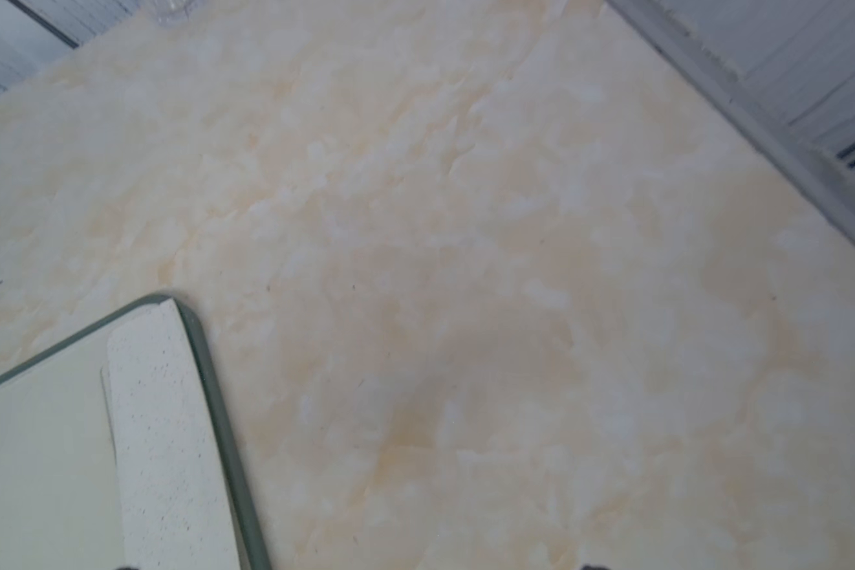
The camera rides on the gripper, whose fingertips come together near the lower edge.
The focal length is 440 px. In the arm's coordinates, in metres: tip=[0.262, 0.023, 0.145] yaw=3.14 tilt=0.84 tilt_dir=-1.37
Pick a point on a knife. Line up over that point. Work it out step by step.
Knife: pixel (169, 453)
Going straight down, the gripper lands at: (428, 523)
Gap right in the picture: about -0.150 m
Gap up in the picture: about 0.033 m
Picture right, in the arm's axes = (cos(yaw), sin(yaw)) = (cos(3.14), sin(3.14)) = (-1.000, 0.002)
Picture up, in the arm's axes = (-sin(yaw), cos(yaw)) = (-0.002, -1.000)
Move = gap right * picture right + gap up * picture up = -0.150 * (-1.000, 0.002) + 0.033 * (-0.002, -1.000) = (0.150, -0.033) m
New position = tip + move = (0.262, 0.023) + (0.150, -0.033) = (0.412, -0.010) m
Distance to move = sqrt(0.150^2 + (-0.033)^2) = 0.154 m
Already lined up (within 0.02 m)? 0.154 >= 0.02, so no
